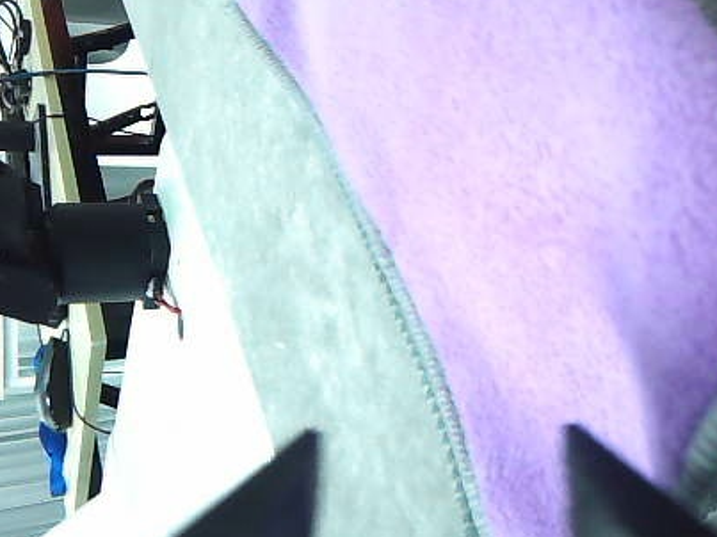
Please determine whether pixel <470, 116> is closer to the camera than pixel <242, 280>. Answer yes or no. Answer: Yes.
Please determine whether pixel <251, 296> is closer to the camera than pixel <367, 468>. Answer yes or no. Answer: No.
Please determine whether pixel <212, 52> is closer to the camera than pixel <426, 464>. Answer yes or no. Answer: No.
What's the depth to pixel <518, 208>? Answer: The depth at pixel <518, 208> is 6.4 inches.
